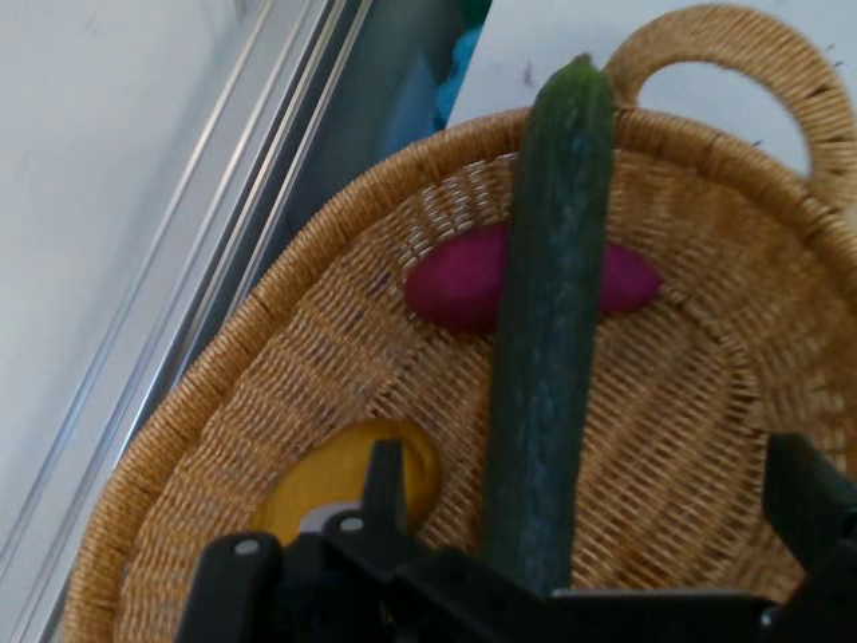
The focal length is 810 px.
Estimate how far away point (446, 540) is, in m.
0.363
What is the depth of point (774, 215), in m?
0.322
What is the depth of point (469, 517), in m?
0.365
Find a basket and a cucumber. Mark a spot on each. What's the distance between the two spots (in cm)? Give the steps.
Basket: pixel (742, 354), depth ≈ 35.6 cm
Cucumber: pixel (557, 237), depth ≈ 30.9 cm
Gap in the image plane ≈ 9.9 cm
Depth gap = 35.6 - 30.9 = 4.7 cm
Distance = √(gap in the image plane² + depth gap²) = √(9.9² + 4.7²) = 11.0 cm
